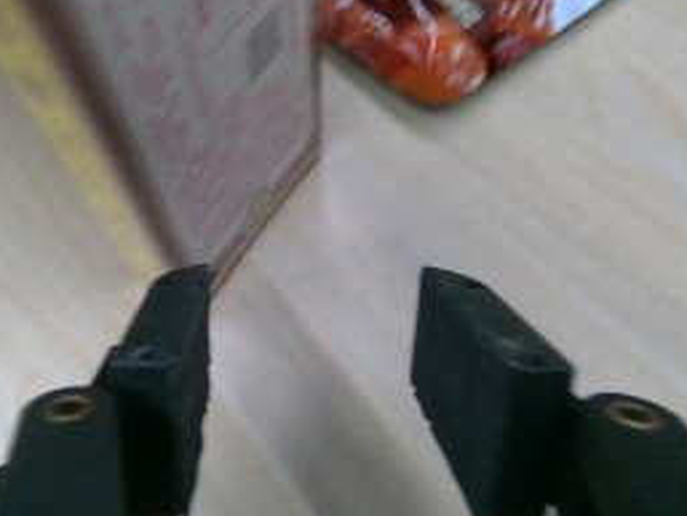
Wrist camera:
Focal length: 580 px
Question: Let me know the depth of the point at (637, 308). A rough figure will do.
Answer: The point at (637, 308) has a depth from the camera of 15 cm.

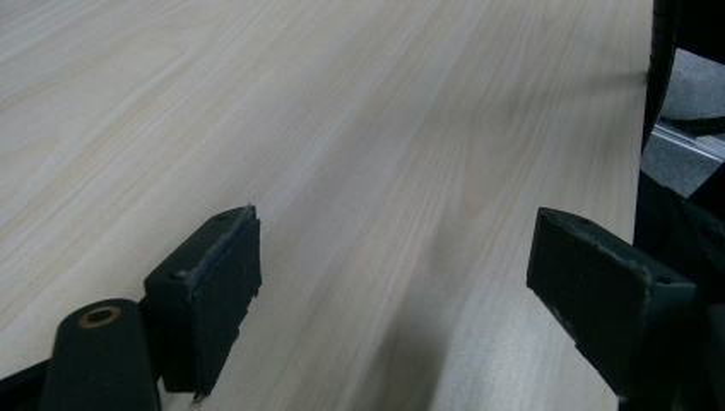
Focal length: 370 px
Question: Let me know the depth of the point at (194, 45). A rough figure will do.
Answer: The point at (194, 45) has a depth from the camera of 19 cm.

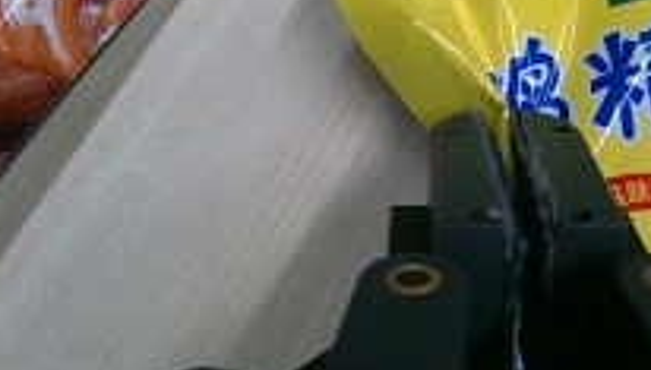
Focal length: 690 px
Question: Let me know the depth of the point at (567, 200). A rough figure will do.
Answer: The point at (567, 200) has a depth from the camera of 7 cm.

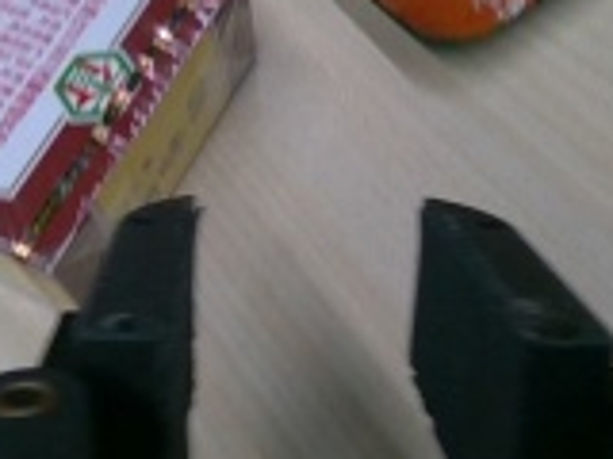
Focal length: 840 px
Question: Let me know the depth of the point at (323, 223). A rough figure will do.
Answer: The point at (323, 223) has a depth from the camera of 14 cm.

